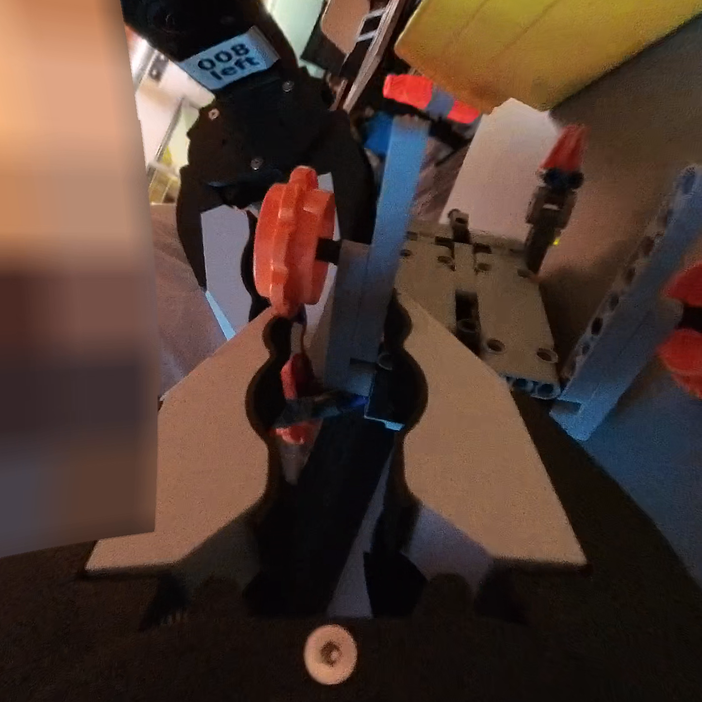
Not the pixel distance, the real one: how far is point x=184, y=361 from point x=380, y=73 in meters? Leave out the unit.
2.615

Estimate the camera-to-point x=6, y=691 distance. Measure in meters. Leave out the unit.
0.050

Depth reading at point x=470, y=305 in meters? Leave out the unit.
0.166

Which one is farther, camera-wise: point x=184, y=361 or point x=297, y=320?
point x=184, y=361

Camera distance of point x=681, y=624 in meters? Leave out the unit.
0.058

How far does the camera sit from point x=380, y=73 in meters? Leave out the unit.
2.466

